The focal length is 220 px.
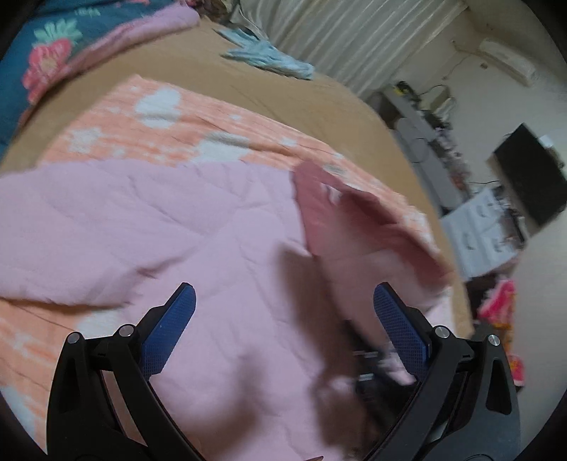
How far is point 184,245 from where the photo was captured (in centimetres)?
20.0

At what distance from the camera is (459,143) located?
1546 millimetres

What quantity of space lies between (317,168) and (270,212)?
0.145 metres

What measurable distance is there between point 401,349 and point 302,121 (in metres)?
0.595

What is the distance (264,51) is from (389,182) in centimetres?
73.5

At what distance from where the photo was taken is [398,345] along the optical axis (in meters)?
0.076

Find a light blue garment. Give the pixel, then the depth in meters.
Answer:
[269, 60], 0.673 meters

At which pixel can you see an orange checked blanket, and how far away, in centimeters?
[198, 117], 34.7 centimeters

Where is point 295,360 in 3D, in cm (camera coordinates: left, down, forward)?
(-1.3, 14.1, 19.8)

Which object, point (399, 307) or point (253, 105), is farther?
point (253, 105)

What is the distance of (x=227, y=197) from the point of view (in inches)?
10.39

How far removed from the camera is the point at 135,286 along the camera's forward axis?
15.4 cm

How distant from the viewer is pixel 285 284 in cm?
24.4

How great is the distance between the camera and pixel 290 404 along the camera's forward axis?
0.536 feet

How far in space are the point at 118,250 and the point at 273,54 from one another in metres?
0.962

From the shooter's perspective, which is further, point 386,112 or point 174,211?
point 386,112

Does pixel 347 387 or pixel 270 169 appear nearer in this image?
pixel 347 387

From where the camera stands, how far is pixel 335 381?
203 mm

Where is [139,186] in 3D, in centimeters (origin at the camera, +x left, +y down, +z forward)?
(16.0, -4.4, 20.3)

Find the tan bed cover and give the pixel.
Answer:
[198, 60]
